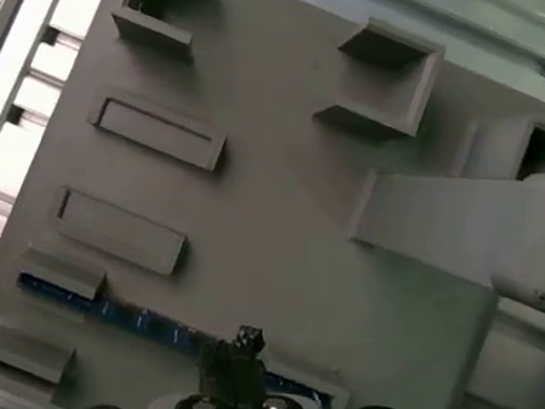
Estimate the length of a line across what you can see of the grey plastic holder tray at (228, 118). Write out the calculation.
Physical span ≈ 21.7 cm
Edge pixels: (42, 142), (488, 325)
Apparent span = √((488 - 42)² + (325 - 142)²) = 482 px
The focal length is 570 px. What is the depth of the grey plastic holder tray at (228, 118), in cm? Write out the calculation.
Distance from the camera = focal length · physical span / apparent span = 570 · 21.7 / 482 = 25.7 cm
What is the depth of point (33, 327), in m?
0.25
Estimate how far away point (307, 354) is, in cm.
24.9
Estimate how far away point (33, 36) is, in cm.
25.9
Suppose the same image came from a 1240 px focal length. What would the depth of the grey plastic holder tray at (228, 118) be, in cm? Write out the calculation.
Distance from the camera = focal length · physical span / apparent span = 1240 · 21.7 / 482 = 55.8 cm
